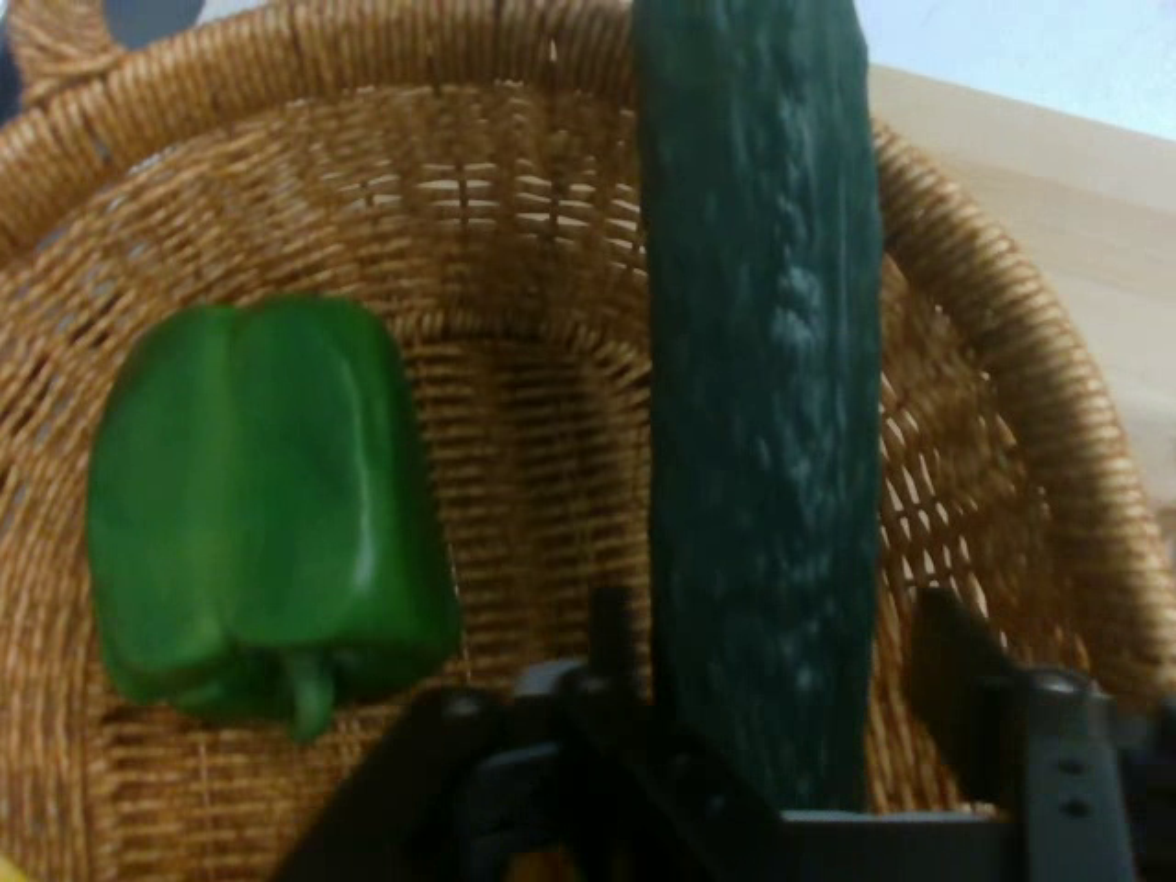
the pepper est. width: 7 centimeters
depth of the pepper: 21 centimeters
